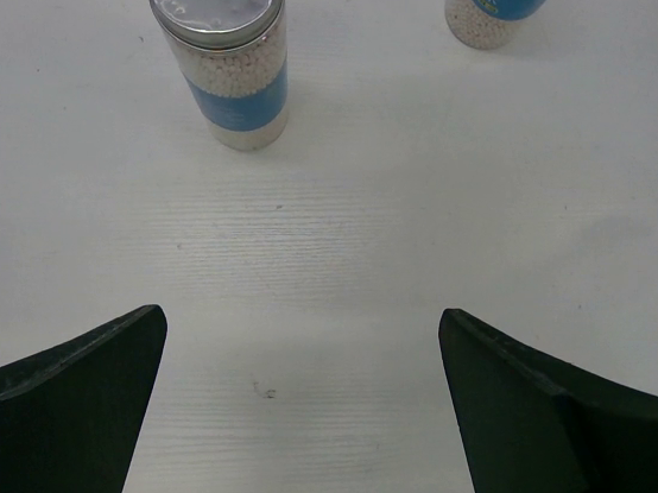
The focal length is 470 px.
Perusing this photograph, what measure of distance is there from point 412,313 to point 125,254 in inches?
7.98

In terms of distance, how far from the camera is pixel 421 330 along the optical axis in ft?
1.06

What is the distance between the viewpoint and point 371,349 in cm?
32.0

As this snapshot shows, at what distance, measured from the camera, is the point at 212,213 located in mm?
322

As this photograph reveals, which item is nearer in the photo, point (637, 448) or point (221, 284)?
point (637, 448)

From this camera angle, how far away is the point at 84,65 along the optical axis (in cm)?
32.7

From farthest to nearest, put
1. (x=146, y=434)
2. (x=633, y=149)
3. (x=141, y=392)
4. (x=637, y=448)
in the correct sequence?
(x=633, y=149) → (x=146, y=434) → (x=141, y=392) → (x=637, y=448)

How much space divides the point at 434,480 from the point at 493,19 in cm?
31.8

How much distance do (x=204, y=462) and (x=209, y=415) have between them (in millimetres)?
31

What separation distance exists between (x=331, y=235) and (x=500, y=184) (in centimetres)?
13.0

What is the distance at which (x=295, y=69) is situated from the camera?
1.113 ft

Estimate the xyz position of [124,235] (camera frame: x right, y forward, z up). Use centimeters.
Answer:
(-14.1, 31.5, 0.7)

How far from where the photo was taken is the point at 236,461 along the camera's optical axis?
0.30 meters

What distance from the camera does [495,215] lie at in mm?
339

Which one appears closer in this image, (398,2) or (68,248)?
(68,248)

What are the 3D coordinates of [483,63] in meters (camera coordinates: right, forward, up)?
(0.116, 0.352, 0.137)

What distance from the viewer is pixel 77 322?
306 millimetres

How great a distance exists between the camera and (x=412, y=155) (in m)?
0.34

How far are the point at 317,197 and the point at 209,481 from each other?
206 mm

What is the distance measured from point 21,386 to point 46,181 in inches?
11.11

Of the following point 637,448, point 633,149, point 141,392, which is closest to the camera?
point 637,448

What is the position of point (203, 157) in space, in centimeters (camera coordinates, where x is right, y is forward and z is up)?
(-8.8, 32.6, 6.2)

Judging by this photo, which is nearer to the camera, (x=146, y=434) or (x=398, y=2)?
(x=146, y=434)
